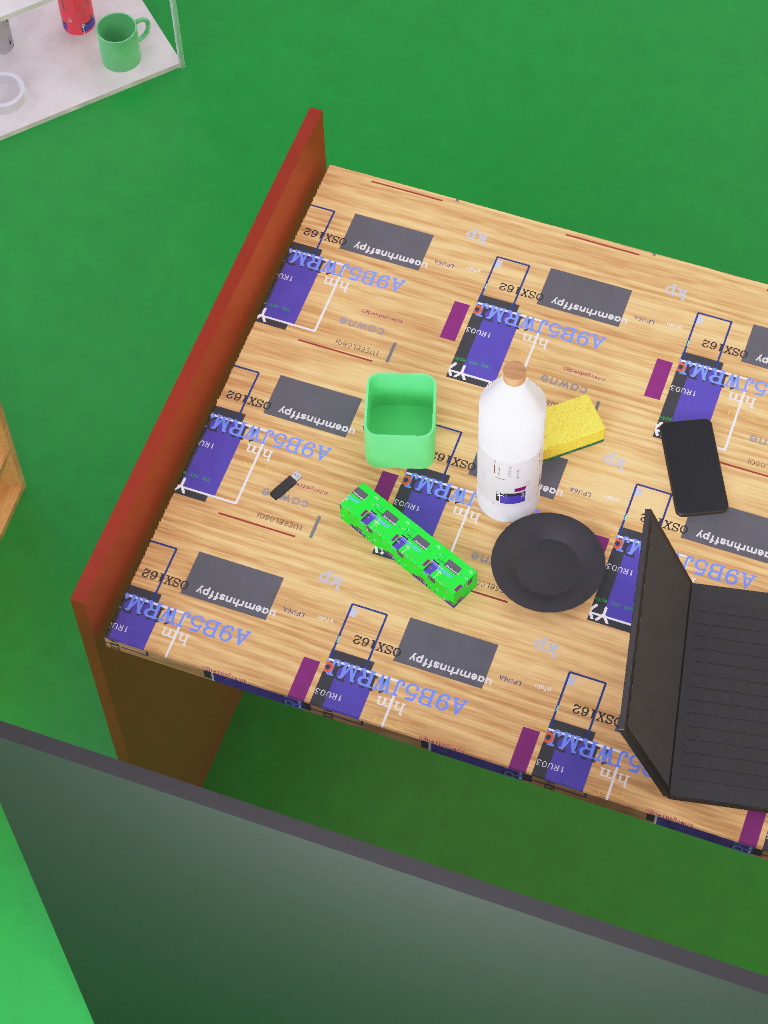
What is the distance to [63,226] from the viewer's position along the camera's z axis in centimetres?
449.8

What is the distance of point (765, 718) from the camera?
2.96m

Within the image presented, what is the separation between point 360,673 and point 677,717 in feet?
1.39

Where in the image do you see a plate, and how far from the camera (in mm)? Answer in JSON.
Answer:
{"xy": [548, 562], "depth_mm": 3092}

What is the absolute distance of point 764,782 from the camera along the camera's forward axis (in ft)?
9.55

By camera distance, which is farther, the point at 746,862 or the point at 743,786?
the point at 746,862

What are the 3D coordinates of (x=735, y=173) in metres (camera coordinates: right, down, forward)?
(0.704, -0.678, 4.530)

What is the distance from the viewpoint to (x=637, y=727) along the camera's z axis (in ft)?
9.20

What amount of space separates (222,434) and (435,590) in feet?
1.30

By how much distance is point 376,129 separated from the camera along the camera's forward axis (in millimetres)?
4607

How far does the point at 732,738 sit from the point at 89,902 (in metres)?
0.90

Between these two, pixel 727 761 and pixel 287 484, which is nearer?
pixel 727 761

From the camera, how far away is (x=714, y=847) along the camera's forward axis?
12.496 ft

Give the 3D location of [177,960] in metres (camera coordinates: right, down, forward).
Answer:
(-0.290, 0.630, 3.180)

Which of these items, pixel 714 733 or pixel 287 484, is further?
pixel 287 484

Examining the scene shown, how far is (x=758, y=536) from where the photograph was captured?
10.204ft

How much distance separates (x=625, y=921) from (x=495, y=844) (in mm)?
253

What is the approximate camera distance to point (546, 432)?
3.16 metres

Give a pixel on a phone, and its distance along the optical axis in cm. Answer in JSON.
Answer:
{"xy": [693, 467], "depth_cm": 315.9}
